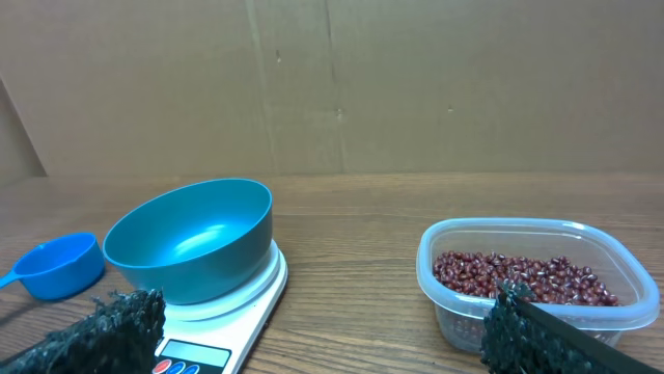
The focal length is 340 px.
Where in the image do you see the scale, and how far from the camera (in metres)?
(224,332), 0.303 metres

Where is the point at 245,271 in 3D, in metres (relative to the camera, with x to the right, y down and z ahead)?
(-0.080, 0.082, 0.319)

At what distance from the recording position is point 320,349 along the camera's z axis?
0.987 feet

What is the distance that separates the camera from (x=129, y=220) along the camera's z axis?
1.193ft

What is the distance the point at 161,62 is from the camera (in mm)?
655

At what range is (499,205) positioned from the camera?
48.0 cm

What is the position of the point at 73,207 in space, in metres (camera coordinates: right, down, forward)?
(-0.517, 0.044, 0.672)

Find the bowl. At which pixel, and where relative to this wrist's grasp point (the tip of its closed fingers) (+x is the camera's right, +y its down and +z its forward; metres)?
[192, 239], offset (-0.167, 0.031, 0.315)

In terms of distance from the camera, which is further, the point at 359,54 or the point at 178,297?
the point at 359,54

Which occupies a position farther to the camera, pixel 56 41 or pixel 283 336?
pixel 56 41

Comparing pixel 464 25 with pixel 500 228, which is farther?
pixel 464 25

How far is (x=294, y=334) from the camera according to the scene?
320 millimetres

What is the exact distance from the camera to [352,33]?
0.547 metres

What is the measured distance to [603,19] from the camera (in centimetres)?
45.4

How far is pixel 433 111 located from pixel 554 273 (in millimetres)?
343

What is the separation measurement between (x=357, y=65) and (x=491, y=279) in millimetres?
409

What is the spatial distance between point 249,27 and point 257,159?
24.7 cm

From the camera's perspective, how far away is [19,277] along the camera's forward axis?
0.382 metres

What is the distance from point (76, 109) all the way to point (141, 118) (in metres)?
0.179
